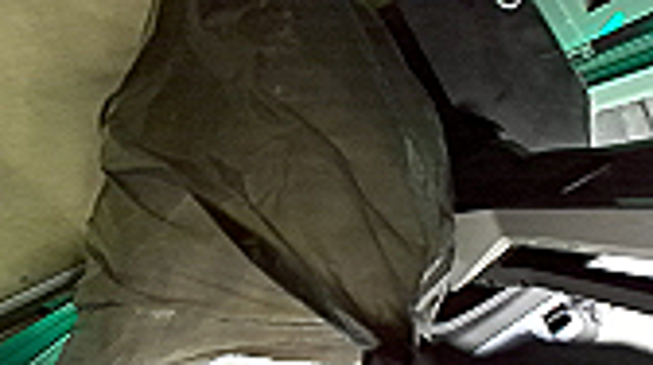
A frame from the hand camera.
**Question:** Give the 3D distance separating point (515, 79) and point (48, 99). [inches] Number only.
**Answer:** 30

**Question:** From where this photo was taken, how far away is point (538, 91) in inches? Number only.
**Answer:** 21

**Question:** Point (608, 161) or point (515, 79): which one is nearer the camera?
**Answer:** point (608, 161)

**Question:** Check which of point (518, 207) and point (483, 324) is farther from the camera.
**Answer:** point (483, 324)

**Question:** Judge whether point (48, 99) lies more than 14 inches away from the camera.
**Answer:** yes

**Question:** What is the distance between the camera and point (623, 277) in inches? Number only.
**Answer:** 9

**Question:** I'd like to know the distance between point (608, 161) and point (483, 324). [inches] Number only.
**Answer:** 9

